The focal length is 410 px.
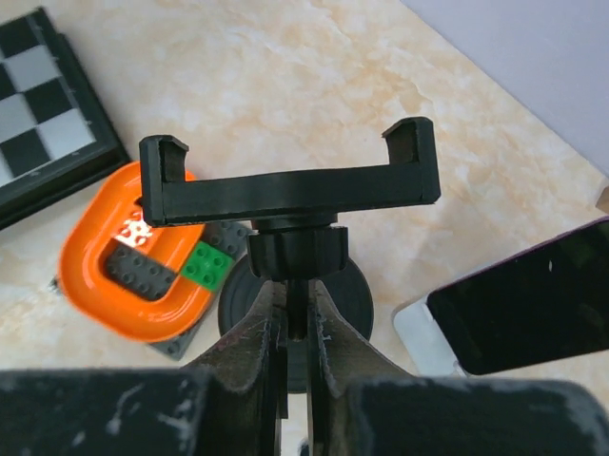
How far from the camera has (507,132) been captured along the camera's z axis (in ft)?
1.349

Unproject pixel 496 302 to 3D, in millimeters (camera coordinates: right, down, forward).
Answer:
(131, 51, 278)

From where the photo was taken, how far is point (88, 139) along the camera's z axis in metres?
0.347

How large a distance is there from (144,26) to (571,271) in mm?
433

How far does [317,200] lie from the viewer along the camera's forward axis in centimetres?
10.0

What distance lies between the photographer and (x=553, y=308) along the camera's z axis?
0.827 feet

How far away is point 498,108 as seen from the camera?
417mm

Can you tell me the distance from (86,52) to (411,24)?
33.3 cm

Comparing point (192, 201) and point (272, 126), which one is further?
point (272, 126)

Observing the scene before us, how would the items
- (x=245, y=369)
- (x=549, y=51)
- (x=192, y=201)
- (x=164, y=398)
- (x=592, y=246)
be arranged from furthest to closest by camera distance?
(x=549, y=51)
(x=592, y=246)
(x=192, y=201)
(x=245, y=369)
(x=164, y=398)

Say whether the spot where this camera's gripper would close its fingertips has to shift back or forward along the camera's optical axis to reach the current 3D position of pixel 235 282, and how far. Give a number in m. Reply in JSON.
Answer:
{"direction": "forward", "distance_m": 0.148}

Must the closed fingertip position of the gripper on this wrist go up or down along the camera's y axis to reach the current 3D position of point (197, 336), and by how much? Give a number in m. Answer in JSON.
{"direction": "down", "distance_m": 0.072}

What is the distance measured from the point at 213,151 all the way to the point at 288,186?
30.9 centimetres

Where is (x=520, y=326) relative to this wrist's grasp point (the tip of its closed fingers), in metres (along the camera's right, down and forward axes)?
(0.146, 0.044, 0.121)

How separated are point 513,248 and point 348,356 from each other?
14.11 inches

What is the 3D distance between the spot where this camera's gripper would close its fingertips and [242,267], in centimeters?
15.7

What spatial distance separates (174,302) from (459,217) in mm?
268

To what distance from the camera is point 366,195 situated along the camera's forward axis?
10.3 cm

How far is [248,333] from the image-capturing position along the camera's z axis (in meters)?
0.093

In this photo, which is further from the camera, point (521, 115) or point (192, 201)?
point (521, 115)

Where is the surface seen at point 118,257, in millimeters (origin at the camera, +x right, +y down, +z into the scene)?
(-158, 26, 350)

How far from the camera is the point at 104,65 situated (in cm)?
40.5

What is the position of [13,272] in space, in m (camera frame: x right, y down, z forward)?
(-0.254, 0.039, 0.357)

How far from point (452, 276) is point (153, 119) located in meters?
0.318

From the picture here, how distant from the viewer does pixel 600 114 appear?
36.8 cm

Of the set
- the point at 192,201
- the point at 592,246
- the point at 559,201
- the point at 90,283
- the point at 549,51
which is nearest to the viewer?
the point at 192,201

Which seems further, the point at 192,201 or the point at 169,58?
the point at 169,58
